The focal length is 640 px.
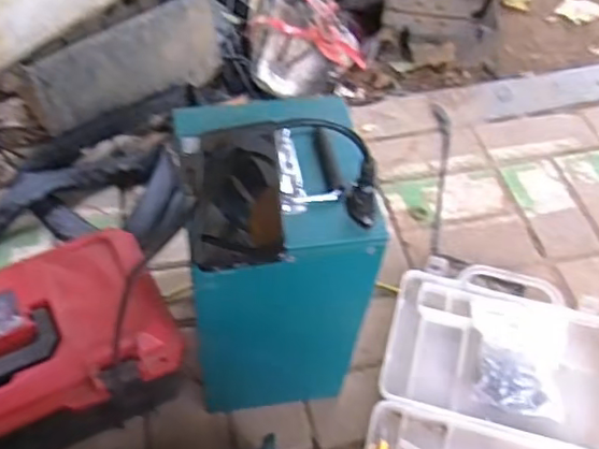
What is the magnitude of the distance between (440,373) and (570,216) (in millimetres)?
360

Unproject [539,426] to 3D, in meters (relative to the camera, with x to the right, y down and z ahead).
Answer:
(0.289, 0.246, 0.775)

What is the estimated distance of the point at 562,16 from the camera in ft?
4.470

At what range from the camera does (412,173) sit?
1041 mm

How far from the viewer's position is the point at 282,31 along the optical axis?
43.35 inches

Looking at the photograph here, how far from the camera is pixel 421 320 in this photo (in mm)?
849

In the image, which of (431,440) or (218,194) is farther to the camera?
(218,194)

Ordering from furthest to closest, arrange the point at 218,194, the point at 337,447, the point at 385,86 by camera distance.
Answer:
1. the point at 385,86
2. the point at 218,194
3. the point at 337,447

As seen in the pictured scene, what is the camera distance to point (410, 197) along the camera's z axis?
100.8 cm

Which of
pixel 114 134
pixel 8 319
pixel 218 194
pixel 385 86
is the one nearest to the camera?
pixel 8 319

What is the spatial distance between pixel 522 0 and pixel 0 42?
3.514 ft

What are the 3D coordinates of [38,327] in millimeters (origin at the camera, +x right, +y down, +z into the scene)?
(-267, 105, 638)

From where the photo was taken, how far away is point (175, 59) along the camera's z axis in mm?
1052

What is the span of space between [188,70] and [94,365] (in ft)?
2.023

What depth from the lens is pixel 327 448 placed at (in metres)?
0.757

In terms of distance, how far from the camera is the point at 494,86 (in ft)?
3.892

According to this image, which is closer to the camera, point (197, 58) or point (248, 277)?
point (248, 277)

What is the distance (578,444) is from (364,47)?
0.789 m

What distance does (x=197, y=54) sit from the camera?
1.085 metres

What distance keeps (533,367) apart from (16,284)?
1.994ft

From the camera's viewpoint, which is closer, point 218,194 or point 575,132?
point 218,194

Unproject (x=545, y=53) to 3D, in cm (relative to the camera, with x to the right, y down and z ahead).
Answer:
(45.4, -31.4, 125.2)
